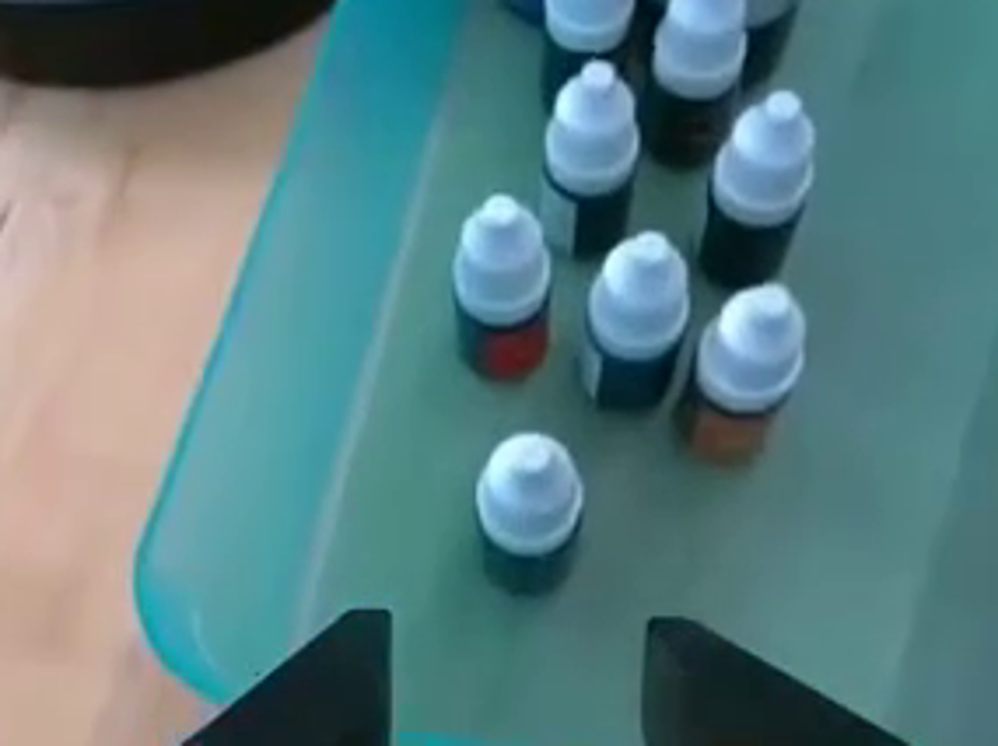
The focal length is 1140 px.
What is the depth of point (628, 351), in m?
0.210
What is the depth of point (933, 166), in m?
0.246
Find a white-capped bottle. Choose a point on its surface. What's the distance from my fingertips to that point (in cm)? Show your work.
Where the fingertips would meet: pixel (539, 676), depth ≈ 11.0 cm
White-capped bottle: pixel (642, 288), depth ≈ 19.8 cm
Ahead = object depth − fingertip depth = 19.8 − 11.0 = 8.8 cm
Right of the fingertips ≈ 2.6 cm
Down from the fingertips ≈ -5.2 cm
Total distance = √(ahead² + right² + down²) = √(8.8² + 2.6² + (-5.2)²) = 10.5 cm
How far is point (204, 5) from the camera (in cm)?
25.4
